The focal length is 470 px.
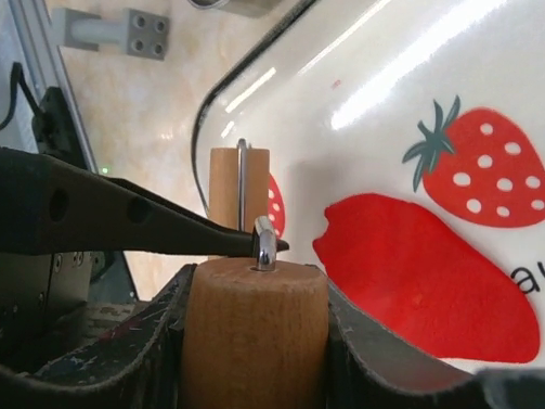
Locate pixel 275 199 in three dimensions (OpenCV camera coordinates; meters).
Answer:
(0.002, -0.003, 0.280)

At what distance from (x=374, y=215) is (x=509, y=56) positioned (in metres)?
0.09

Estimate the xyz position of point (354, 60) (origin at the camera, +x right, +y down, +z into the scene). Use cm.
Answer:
(4.1, -7.2, 23.7)

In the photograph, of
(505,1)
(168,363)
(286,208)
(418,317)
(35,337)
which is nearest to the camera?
(168,363)

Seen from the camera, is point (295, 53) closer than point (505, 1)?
No

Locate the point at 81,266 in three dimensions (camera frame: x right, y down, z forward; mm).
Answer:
(-71, 23, 173)

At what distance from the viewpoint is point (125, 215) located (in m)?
0.13

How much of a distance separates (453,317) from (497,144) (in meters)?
0.08

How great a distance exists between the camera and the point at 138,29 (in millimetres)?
330

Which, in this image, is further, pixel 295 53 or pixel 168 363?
pixel 295 53

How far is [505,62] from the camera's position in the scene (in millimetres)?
189

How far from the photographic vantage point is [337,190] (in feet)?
0.82

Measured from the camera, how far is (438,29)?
206 millimetres

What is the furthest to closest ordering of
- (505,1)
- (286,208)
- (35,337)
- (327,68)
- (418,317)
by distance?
(286,208)
(327,68)
(418,317)
(505,1)
(35,337)

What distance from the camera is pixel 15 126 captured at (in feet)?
1.79

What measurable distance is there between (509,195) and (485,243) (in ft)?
0.07

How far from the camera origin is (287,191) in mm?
273

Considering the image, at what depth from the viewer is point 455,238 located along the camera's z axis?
0.21m

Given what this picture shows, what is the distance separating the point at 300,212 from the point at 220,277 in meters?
0.18

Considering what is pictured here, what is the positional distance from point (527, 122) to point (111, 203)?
0.16 metres

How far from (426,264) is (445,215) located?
0.082ft

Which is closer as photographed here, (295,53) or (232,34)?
(295,53)

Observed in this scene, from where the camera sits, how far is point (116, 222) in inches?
5.07
